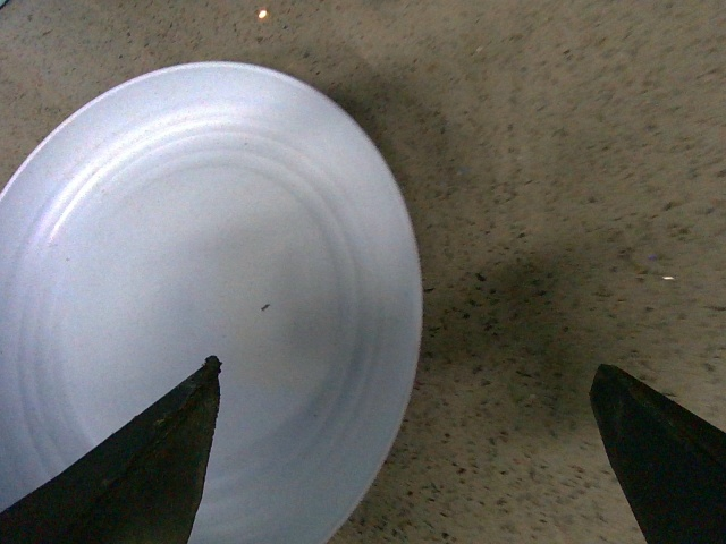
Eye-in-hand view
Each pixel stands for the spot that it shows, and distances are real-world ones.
Pixel (398, 91) from pixel (520, 66), distance? No need to be exact.
=> 0.05 meters
Of the two, pixel (672, 271) and pixel (11, 195), which is closest to the camera?
=> pixel (672, 271)
Tell me the distance from the camera to pixel (398, 91). No need to be exact.
=> 0.20 meters
closer to camera: pixel (520, 66) or pixel (374, 154)?
=> pixel (374, 154)
